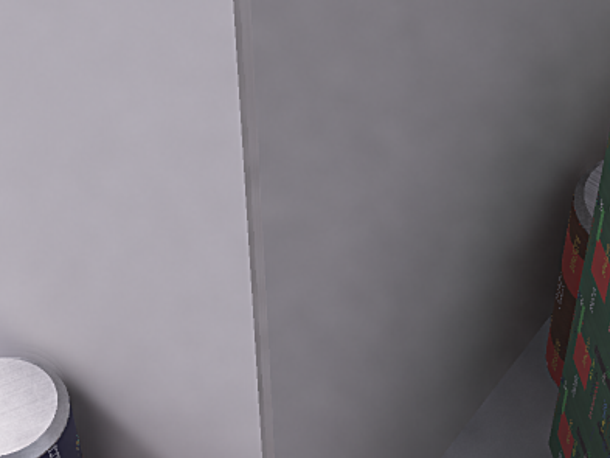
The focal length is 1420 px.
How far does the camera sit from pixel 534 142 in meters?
0.589

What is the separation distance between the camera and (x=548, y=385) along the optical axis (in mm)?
710

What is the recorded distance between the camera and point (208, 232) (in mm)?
426

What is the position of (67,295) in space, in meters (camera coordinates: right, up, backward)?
(-0.086, -0.024, -0.514)

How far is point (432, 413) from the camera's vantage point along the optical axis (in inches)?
25.12

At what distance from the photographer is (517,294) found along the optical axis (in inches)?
26.35

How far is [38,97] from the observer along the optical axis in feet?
1.434

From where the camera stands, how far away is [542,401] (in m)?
0.704

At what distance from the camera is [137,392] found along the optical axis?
0.529 m

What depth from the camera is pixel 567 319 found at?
26.31 inches
